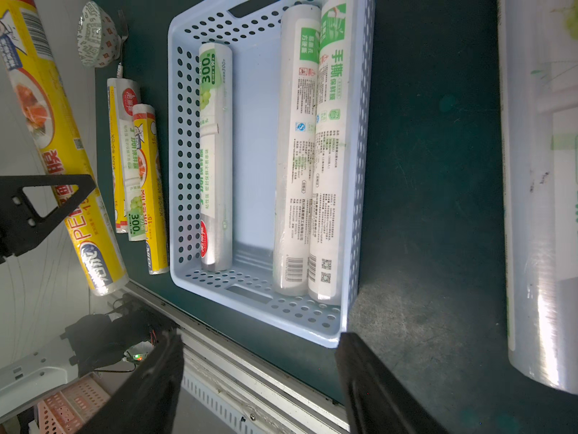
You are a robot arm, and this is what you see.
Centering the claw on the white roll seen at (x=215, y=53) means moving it 6 centimetres left and 12 centimetres up.
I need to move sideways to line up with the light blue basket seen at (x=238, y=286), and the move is 3 centimetres left.
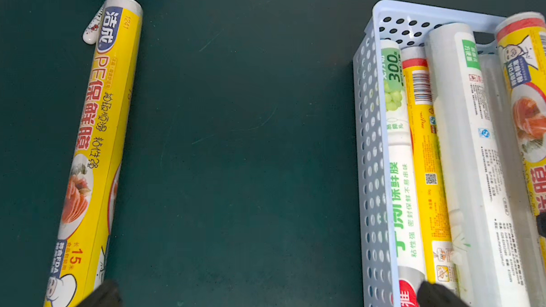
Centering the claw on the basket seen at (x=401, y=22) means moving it 14 centimetres right and 3 centimetres up.
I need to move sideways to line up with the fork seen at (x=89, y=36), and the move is 20 centimetres left.
